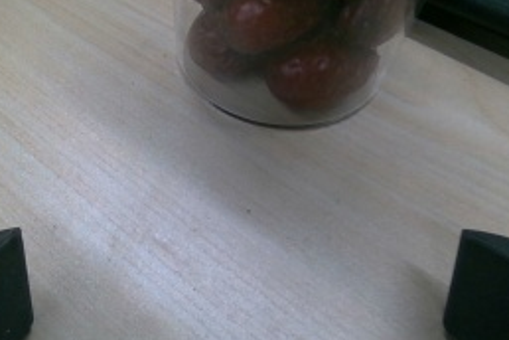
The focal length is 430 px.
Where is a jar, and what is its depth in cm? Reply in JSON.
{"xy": [287, 42], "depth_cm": 9.8}
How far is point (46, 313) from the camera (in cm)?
9.7
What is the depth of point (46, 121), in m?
0.122
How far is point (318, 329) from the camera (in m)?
0.096
